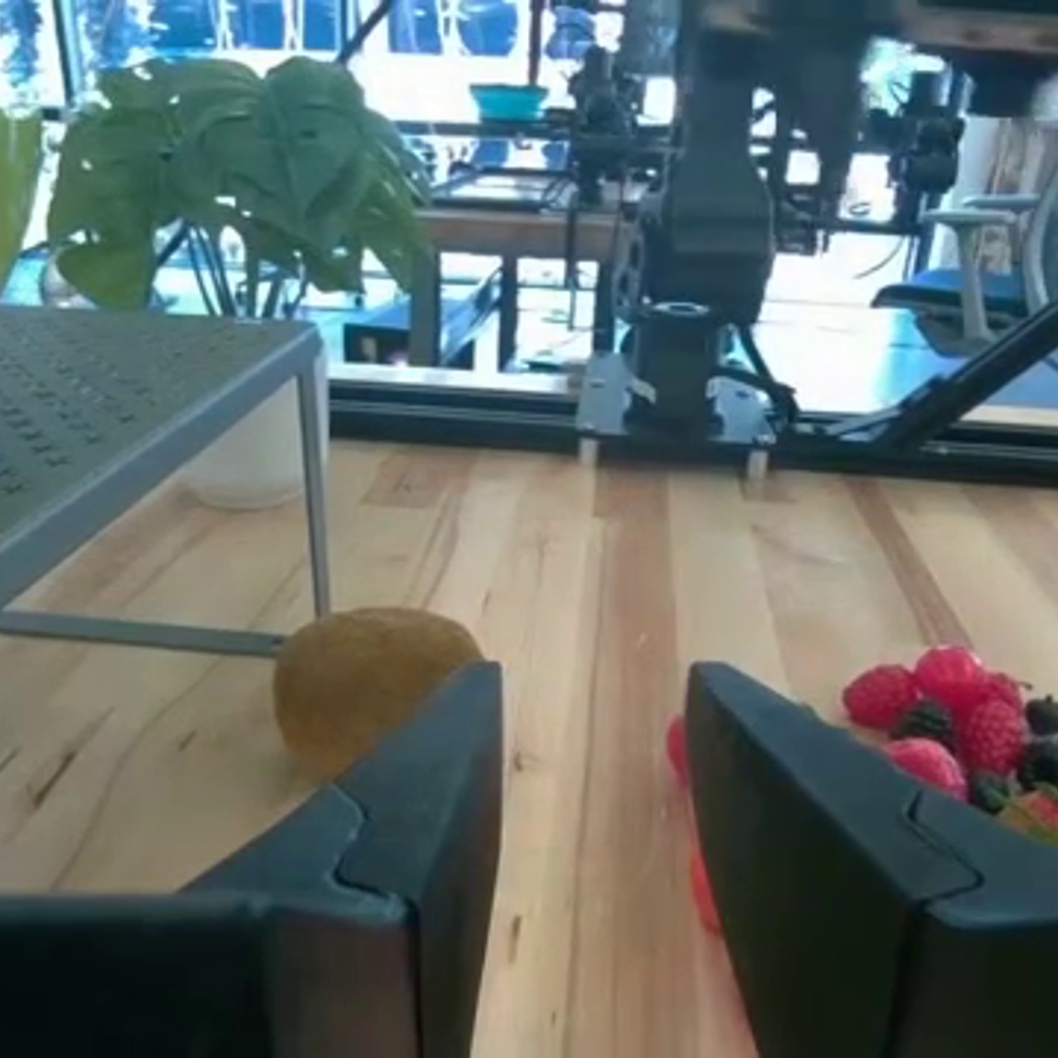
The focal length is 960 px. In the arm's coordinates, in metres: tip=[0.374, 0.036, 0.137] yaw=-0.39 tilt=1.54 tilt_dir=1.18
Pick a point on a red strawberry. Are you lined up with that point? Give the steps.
Red strawberry: at (880, 695)
Where the gripper would land, going straight down: below the picture
Offset right in the picture ≈ 0.126 m
Offset up in the picture ≈ 0.218 m
Picture right, in the arm's axes = (cos(yaw), sin(yaw)) = (cos(-0.39), sin(-0.39)) = (0.925, -0.380)
Picture up, in the arm's axes = (-sin(yaw), cos(yaw)) = (0.380, 0.925)
Move = offset right × picture right + offset up × picture up = 0.126 × (0.925, -0.380) + 0.218 × (0.380, 0.925) = (0.199, 0.154) m
Goal = tip + move = (0.374, 0.036) + (0.199, 0.154) = (0.573, 0.190) m
Distance to move = √(0.199² + 0.154²) = 0.252 m
Lined up (within 0.02 m)? 0.252 ≥ 0.02, so no
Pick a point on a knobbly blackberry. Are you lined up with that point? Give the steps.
Knobbly blackberry: at (1056, 765)
Where the gripper would land, going straight down: below the picture
Offset right in the picture ≈ 0.173 m
Offset up in the picture ≈ 0.177 m
Picture right, in the arm's axes = (cos(yaw), sin(yaw)) = (cos(-0.39), sin(-0.39)) = (0.925, -0.380)
Picture up, in the arm's axes = (-sin(yaw), cos(yaw)) = (0.380, 0.925)
Move = offset right × picture right + offset up × picture up = 0.173 × (0.925, -0.380) + 0.177 × (0.380, 0.925) = (0.227, 0.098) m
Goal = tip + move = (0.374, 0.036) + (0.227, 0.098) = (0.601, 0.134) m
Distance to move = √(0.227² + 0.098²) = 0.247 m
Lined up (within 0.02 m)? 0.247 ≥ 0.02, so no
